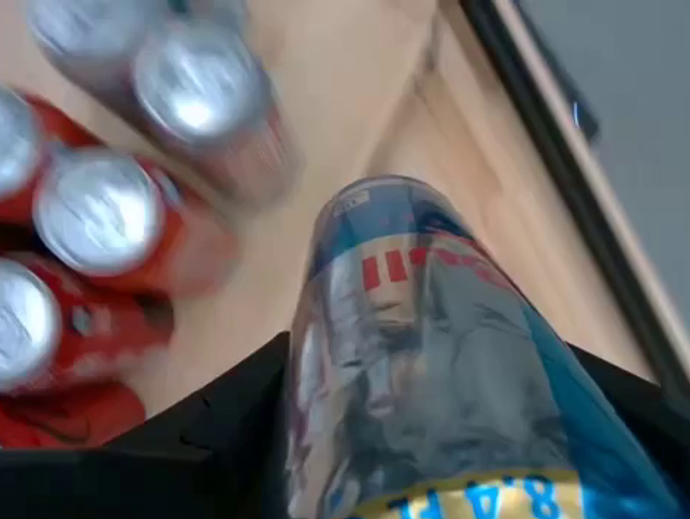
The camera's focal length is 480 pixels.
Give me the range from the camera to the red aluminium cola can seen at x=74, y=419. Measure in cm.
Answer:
Depth: 24.8 centimeters.
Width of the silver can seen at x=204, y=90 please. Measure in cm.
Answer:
Approximately 5.9 centimeters.
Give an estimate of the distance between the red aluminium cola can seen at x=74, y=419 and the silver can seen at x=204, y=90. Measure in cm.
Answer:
Best guess: 18.3 centimeters.
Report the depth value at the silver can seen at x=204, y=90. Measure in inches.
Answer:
Roughly 8.7 inches from the viewpoint.
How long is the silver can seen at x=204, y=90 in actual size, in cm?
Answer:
Roughly 11.3 centimeters.
